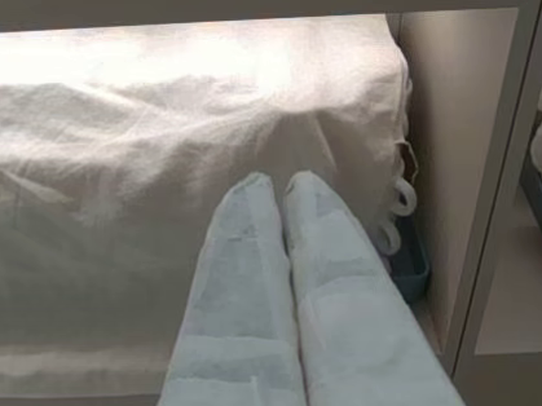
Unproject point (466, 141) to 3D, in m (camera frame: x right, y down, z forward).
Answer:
(0.170, -0.053, 0.755)

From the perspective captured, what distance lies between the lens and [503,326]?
905 millimetres

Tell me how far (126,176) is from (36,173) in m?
0.091

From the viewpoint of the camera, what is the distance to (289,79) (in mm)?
853

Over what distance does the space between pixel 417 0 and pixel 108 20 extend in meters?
0.218

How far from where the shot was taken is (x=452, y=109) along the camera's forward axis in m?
0.788

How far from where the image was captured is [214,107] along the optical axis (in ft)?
2.772

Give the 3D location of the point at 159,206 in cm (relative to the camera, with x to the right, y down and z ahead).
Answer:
(-11.1, 0.3, 82.8)

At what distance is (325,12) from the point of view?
0.609m

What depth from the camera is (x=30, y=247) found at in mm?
841

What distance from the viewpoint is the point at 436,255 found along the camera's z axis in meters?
0.869

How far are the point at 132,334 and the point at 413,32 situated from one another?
43.1 cm

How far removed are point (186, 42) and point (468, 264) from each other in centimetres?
37.8

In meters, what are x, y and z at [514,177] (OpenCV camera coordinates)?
(0.204, -0.021, 0.726)

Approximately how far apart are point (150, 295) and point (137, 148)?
0.504 ft

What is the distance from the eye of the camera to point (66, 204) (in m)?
0.829

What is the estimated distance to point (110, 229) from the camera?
0.835 metres
